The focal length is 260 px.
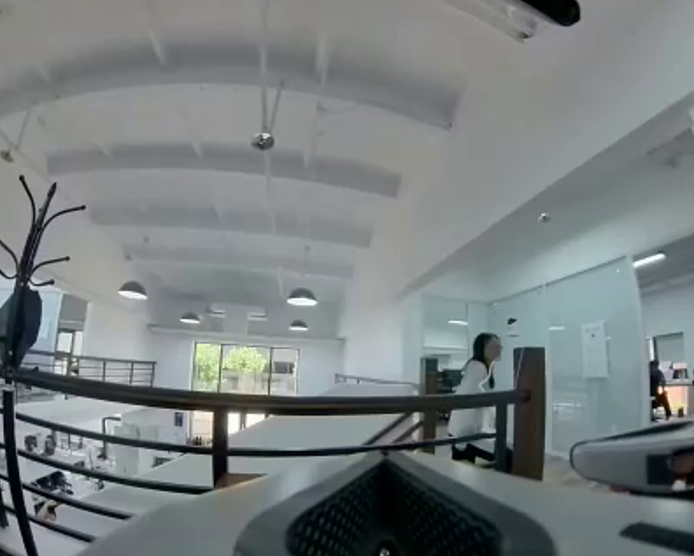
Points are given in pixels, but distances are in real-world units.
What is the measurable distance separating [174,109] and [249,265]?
3.806m

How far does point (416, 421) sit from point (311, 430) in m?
1.183

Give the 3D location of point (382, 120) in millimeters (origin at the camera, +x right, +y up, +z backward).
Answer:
(381, 1897, -2985)

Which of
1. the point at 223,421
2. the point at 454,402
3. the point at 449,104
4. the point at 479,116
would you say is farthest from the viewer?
the point at 449,104

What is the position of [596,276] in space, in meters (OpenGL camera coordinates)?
(3.065, 0.133, -2.466)

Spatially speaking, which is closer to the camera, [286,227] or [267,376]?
[286,227]

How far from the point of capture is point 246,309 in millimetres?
7064

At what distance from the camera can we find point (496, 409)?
1270mm

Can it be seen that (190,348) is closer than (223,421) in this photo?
No

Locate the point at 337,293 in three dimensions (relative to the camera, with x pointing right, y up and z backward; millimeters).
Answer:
(-274, -432, -7378)

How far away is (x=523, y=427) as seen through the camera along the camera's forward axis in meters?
1.291

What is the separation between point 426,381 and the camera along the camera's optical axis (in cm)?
269.3

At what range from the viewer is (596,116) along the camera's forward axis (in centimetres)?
97.5

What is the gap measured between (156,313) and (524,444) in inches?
346.92

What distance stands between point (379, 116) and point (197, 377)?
7.406m

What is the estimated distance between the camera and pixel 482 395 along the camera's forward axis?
1.253 metres

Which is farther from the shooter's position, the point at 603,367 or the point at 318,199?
the point at 318,199

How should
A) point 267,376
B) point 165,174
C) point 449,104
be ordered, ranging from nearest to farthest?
1. point 449,104
2. point 165,174
3. point 267,376

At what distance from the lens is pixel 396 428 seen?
2.591 m

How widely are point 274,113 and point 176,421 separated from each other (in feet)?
32.449

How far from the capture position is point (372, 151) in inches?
139.87

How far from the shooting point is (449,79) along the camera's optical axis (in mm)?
2360

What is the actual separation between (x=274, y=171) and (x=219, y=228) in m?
1.967
